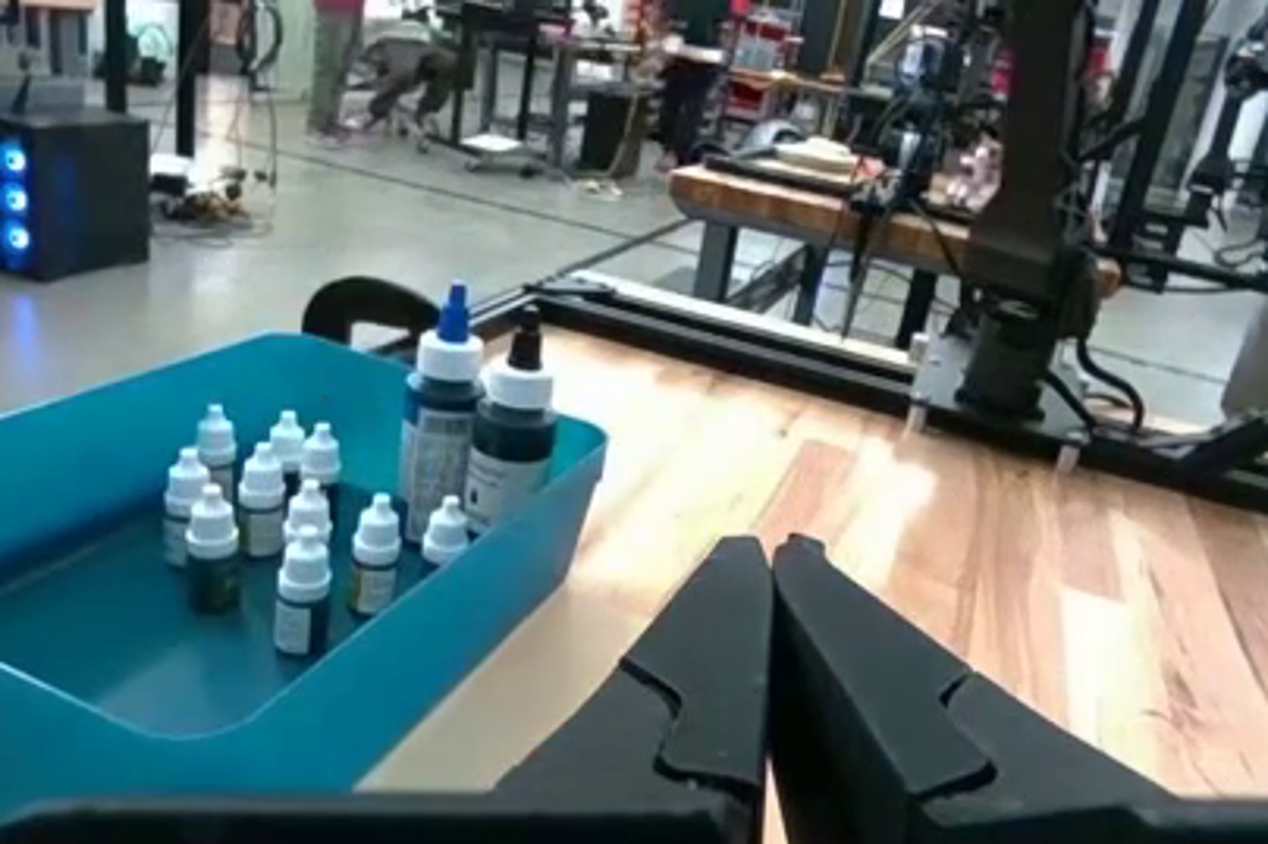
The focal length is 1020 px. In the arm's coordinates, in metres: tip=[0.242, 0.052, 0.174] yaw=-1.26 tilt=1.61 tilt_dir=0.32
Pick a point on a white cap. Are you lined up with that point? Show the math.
White cap: pixel (375, 547)
Spot straight below the gripper: below the picture
Error right in the picture ≈ -0.113 m
Error up in the picture ≈ 0.269 m
Picture right, in the arm's axes = (cos(yaw), sin(yaw)) = (cos(-1.26), sin(-1.26)) = (0.306, -0.952)
Picture up, in the arm's axes = (-sin(yaw), cos(yaw)) = (0.952, 0.306)
Move = error right * picture right + error up * picture up = -0.113 * (0.306, -0.952) + 0.269 * (0.952, 0.306) = (0.222, 0.190) m
New position = tip + move = (0.242, 0.052) + (0.222, 0.190) = (0.464, 0.242) m
Distance to move = sqrt(0.222^2 + 0.190^2) = 0.292 m
Lined up (within 0.02 m)? 0.292 >= 0.02, so no
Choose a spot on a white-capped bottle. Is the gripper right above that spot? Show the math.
White-capped bottle: pixel (262, 491)
Spot straight below the gripper: below the picture
Error right in the picture ≈ -0.169 m
Error up in the picture ≈ 0.296 m
Picture right, in the arm's axes = (cos(yaw), sin(yaw)) = (cos(-1.26), sin(-1.26)) = (0.306, -0.952)
Picture up, in the arm's axes = (-sin(yaw), cos(yaw)) = (0.952, 0.306)
Move = error right * picture right + error up * picture up = -0.169 * (0.306, -0.952) + 0.296 * (0.952, 0.306) = (0.230, 0.251) m
New position = tip + move = (0.242, 0.052) + (0.230, 0.251) = (0.472, 0.303) m
Distance to move = sqrt(0.230^2 + 0.251^2) = 0.340 m
Lined up (within 0.02 m)? 0.340 >= 0.02, so no
